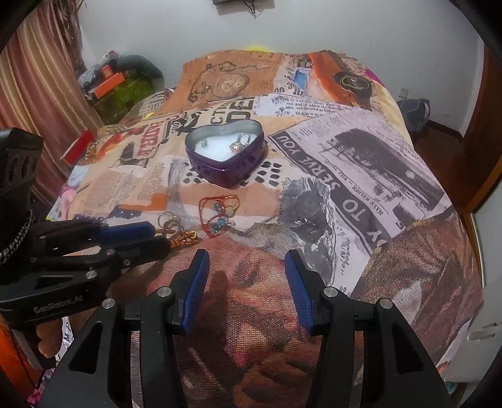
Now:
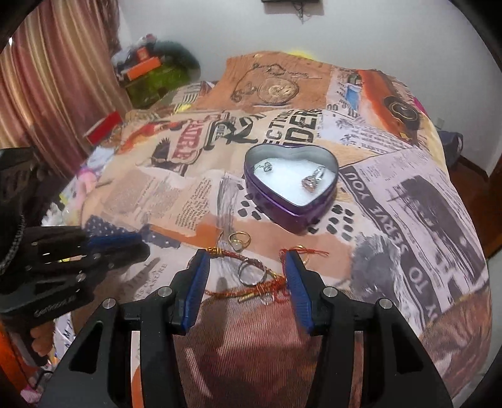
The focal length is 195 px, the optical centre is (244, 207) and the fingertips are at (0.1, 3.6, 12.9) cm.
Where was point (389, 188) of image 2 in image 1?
[321, 142]
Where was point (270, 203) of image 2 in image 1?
[207, 168]
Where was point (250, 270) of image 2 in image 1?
[190, 218]
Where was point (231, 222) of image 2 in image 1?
[177, 189]
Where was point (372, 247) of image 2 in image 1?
[299, 188]
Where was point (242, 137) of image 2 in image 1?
[190, 127]
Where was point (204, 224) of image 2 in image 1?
[157, 193]
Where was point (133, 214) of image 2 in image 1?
[108, 204]
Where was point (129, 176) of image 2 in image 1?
[103, 176]
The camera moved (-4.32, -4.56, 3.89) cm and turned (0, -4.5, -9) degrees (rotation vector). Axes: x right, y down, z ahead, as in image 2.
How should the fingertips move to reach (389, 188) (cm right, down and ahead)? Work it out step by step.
Match in image 1: (321, 142)
Lens distortion: too large to triangulate
Depth by eye ≈ 18.9 cm
Right of the camera ≈ 17.7 cm
Down from the camera ≈ -2.3 cm
From the fingertips = (right, down, depth) − fingertips = (17.7, -2.3, 18.9) − (0.1, 3.6, 12.9) = (17.6, -5.9, 6.0) cm
Would closing now pinch that exact spot? no
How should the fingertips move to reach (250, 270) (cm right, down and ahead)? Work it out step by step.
Match in image 1: (190, 218)
Lens distortion: small
Corrected for the turn = (190, 218) rotated by (0, 4.5, 9) degrees = (205, 211)
Disparity in y = 211 − 270 = -59 px
Pixels from centre = 211 − 207 = 4 px
Depth = (focal length × move down − pixels from centre × move ahead) ÷ disparity = (195 × (-4.56) − 4 × 3.89) ÷ (-59) = (-889.2 − 15.56) ÷ (-59) = -904.76 ÷ (-59) = 15.3 cm
Right of the camera ≈ 0.5 cm
Down from the camera ≈ 5.2 cm
From the fingertips = (right, down, depth) − fingertips = (0.5, 5.2, 15.3) − (0.1, 3.6, 12.9) = (0.4, 1.6, 2.4) cm
Would closing now pinch that exact spot? no
